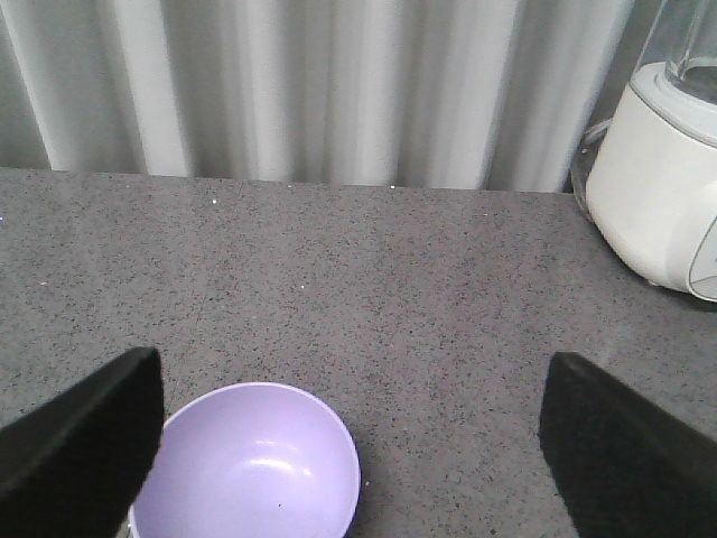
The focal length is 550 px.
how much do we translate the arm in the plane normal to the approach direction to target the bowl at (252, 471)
7.0 cm left, 20.6 cm down
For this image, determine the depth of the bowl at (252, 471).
38.2 cm
